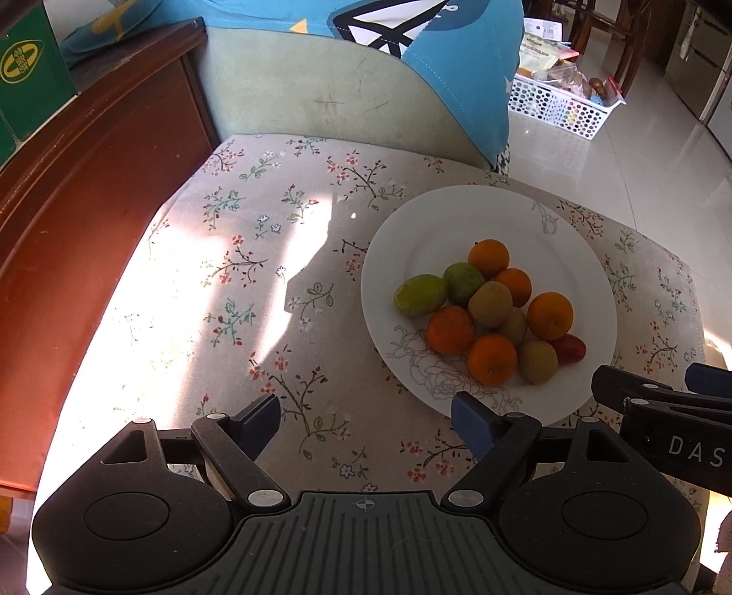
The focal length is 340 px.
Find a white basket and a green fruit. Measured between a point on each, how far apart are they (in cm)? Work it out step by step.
White basket: at (537, 100), depth: about 86.2 cm
Green fruit: at (420, 294), depth: about 21.5 cm
Gap in the image plane: about 88.3 cm
Depth gap = 86.2 - 21.5 = 64.7 cm
Distance = sqrt(gap in the image plane^2 + depth gap^2) = sqrt(88.3^2 + 64.7^2) = 109.5 cm
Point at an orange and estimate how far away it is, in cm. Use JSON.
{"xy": [492, 362], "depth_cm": 19.6}
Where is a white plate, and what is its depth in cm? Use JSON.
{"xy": [433, 232], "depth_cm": 26.3}
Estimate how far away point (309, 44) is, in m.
0.230
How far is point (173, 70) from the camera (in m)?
0.230
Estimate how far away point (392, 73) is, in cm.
24.2
